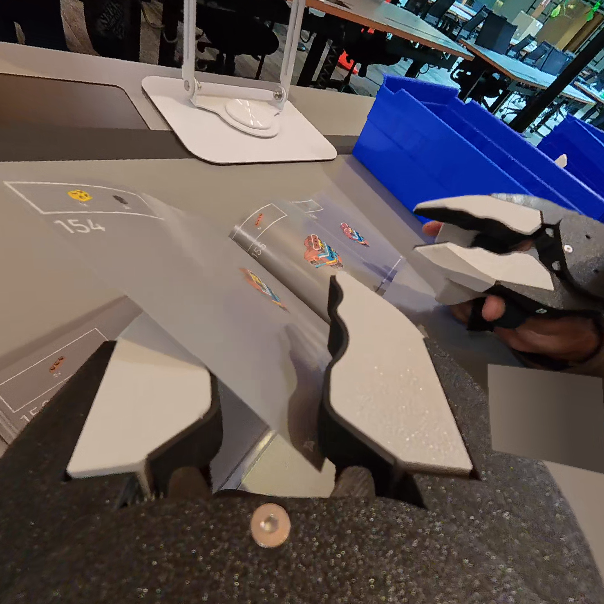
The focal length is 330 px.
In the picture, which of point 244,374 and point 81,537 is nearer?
point 81,537

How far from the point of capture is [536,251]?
0.274m

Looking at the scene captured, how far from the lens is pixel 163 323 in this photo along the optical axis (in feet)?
0.265

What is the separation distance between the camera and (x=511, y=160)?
0.527 metres

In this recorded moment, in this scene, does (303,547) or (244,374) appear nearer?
(303,547)

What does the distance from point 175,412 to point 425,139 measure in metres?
0.439

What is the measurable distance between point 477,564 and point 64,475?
0.224 ft

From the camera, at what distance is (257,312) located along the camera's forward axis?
0.124 m

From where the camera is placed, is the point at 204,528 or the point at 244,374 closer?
the point at 204,528

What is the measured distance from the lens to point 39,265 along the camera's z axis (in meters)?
0.196

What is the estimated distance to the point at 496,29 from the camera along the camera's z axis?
156.22 inches

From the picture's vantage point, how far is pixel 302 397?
0.097 m

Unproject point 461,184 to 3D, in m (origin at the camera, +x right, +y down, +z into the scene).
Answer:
(0.181, -0.136, 0.398)

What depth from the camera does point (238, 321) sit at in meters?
0.106

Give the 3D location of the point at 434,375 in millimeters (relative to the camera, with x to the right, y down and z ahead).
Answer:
(32, 18, 84)

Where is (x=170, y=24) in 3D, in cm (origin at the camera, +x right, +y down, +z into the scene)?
(-65.9, -137.2, 157.0)

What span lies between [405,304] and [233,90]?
376mm

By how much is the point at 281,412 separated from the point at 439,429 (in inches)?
1.44

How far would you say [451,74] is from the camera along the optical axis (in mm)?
4139

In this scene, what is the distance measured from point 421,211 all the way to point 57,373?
264 mm
